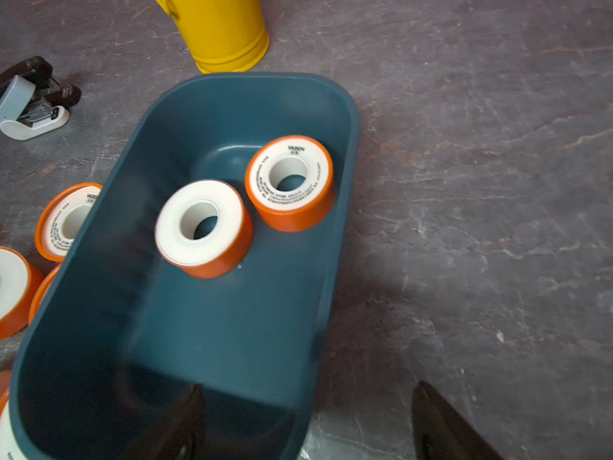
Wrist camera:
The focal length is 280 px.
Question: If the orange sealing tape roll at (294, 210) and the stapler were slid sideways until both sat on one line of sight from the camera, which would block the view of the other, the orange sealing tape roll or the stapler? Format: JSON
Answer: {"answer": "the orange sealing tape roll"}

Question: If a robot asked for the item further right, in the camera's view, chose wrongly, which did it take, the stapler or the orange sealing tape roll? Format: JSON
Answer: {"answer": "the stapler"}

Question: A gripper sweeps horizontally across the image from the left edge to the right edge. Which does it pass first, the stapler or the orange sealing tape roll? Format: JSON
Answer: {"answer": "the stapler"}

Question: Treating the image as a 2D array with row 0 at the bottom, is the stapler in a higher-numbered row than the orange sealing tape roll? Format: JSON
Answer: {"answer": "yes"}

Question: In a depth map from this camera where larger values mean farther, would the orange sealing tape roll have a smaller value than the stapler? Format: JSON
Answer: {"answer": "yes"}

